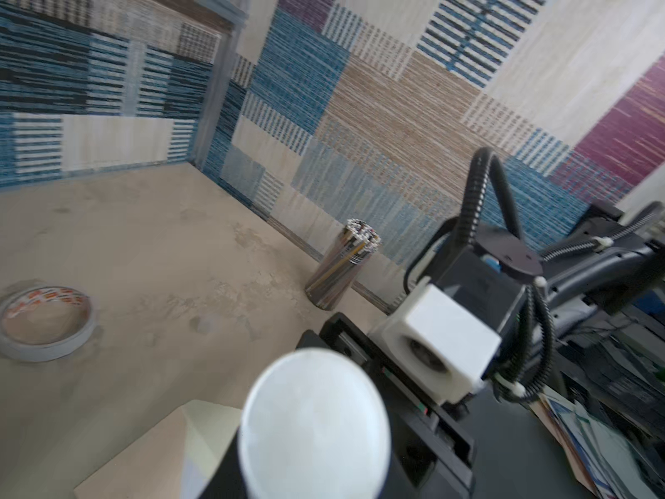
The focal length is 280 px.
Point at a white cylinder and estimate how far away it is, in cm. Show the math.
Location: (314, 433)
Opposite edges: (241, 423), (388, 423)
Span in the image = 388 - 241 = 147 px
Real span ≈ 3.2 cm
Distance from the camera = focal length × real span / span in the image = 280 × 3.2 / 147 = 6.1 cm
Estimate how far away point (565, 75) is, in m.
0.510
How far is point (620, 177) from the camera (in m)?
0.530
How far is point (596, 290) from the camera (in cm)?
33.5
